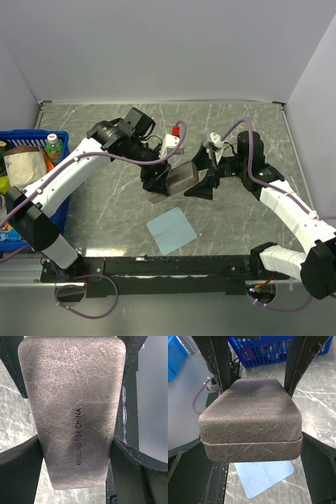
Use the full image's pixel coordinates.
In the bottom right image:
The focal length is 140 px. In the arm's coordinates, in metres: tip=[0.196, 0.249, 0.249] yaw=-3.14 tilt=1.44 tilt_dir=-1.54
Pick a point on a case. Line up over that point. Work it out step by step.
Case: pixel (251, 416)
Spot straight below the gripper: (257, 435)
Offset right in the image ≈ 0.015 m (as if seen from straight overhead; perspective puts the point's pixel left of the landing spot)
Offset up in the image ≈ -0.020 m (as if seen from straight overhead; perspective puts the point's pixel above the landing spot)
Image right, in the arm's axes = (cos(yaw), sin(yaw)) = (cos(-3.14), sin(-3.14)) = (-1.000, -0.002)
Image up, in the arm's axes = (-sin(yaw), cos(yaw)) = (0.002, -1.000)
Move = offset right × image right + offset up × image up = 0.015 × (-1.000, -0.002) + (-0.020) × (0.002, -1.000) = (-0.015, 0.020) m
Target = tip + move = (0.196, 0.249) + (-0.015, 0.020) = (0.181, 0.269) m
Length of the move = √((-0.015)² + 0.020²) = 0.025 m
Lined up already (within 0.02 m)? 0.025 ≥ 0.02, so no
